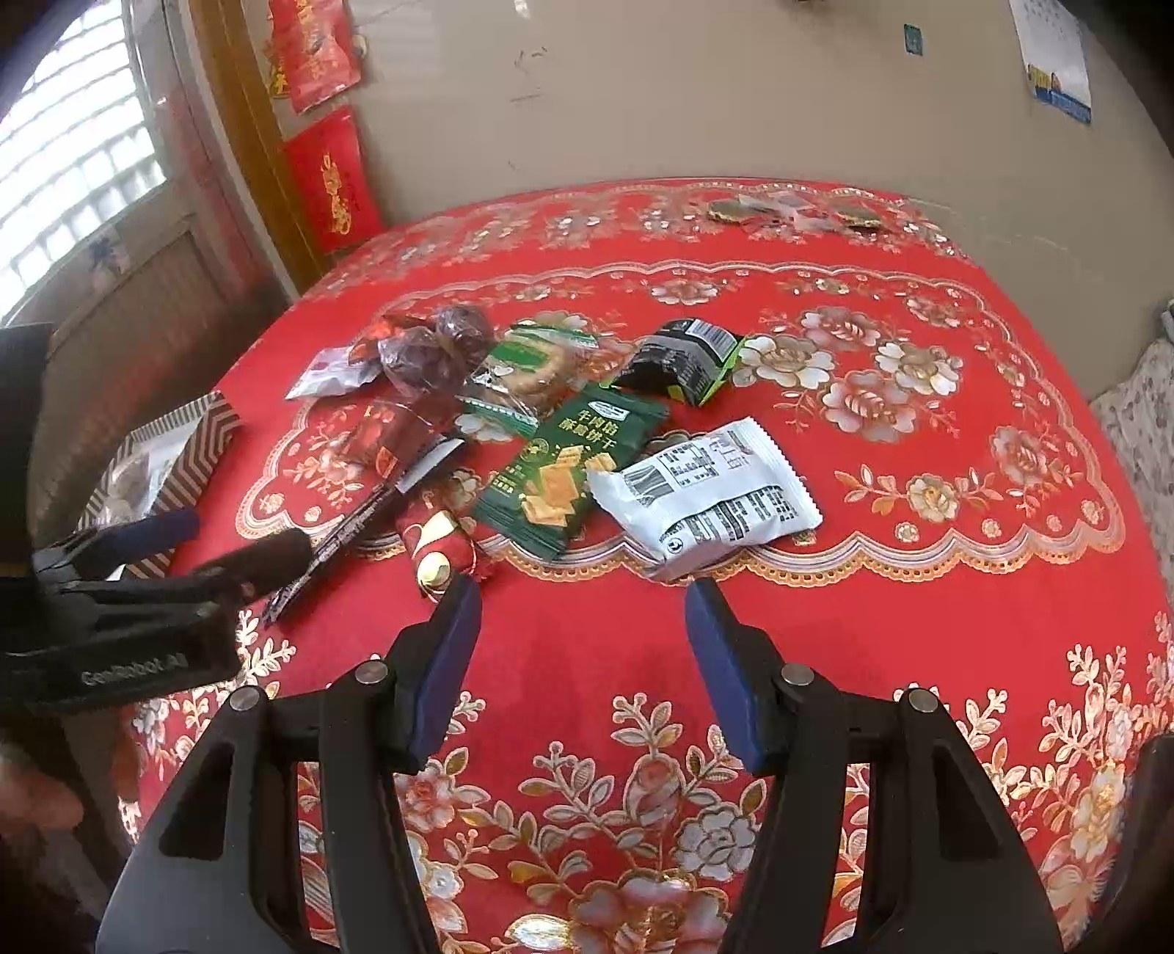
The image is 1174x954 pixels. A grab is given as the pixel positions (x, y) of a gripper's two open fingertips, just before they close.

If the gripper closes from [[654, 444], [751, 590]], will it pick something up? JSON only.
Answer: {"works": true}

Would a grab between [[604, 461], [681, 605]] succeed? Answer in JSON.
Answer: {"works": true}

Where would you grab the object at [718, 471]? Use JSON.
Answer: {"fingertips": [[667, 444], [751, 582]]}

